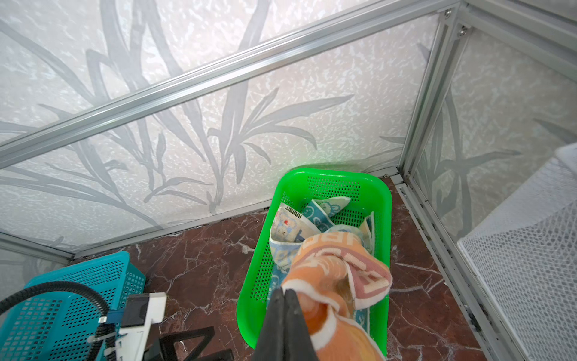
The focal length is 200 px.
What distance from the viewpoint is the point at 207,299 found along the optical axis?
52.4cm

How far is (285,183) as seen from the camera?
530 millimetres

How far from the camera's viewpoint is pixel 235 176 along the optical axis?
564mm

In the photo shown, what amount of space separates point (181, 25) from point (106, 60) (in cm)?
13.6

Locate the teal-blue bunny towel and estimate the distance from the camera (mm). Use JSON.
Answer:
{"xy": [325, 208], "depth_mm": 535}

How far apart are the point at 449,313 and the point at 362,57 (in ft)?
1.57

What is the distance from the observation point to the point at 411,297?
0.42 m

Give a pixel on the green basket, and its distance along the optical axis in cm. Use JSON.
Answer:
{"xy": [250, 300], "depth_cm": 41.5}

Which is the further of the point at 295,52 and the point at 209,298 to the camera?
the point at 209,298

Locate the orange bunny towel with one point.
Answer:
(325, 281)

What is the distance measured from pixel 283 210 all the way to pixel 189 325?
0.35m

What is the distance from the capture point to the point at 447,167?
1.463 ft

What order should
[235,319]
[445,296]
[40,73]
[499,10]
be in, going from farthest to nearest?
1. [235,319]
2. [445,296]
3. [40,73]
4. [499,10]

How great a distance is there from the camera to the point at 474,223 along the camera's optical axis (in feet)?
1.34

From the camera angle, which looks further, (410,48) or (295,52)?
(410,48)

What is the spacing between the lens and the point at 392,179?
58.2 cm

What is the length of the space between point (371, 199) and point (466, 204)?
18.0cm

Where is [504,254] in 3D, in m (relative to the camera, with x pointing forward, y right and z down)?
(0.247, 0.272, 0.082)

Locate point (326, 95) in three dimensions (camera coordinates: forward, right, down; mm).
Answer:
(414, 93, -164)

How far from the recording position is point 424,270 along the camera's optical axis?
1.425 ft

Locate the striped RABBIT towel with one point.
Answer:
(367, 278)
